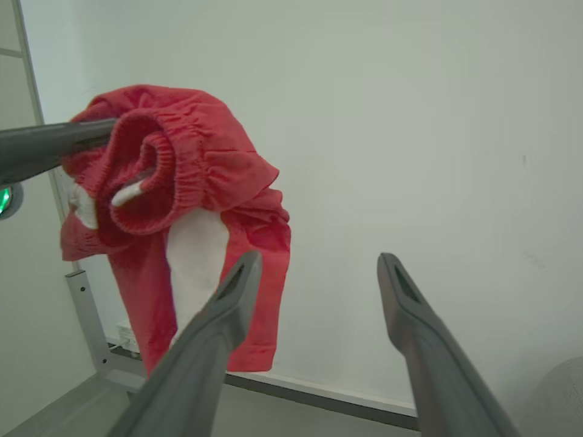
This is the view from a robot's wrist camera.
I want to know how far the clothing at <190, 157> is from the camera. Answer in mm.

Roughly 164mm.

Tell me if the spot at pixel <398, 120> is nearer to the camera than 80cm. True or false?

True

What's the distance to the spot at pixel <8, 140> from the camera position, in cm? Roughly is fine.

I'd say 16cm.

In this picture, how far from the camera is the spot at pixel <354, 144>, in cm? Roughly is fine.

The spot at pixel <354, 144> sits about 56cm away.

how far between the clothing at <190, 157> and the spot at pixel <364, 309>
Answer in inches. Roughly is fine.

Straight line: 21in.

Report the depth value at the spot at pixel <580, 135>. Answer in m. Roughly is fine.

The depth is 0.39m.

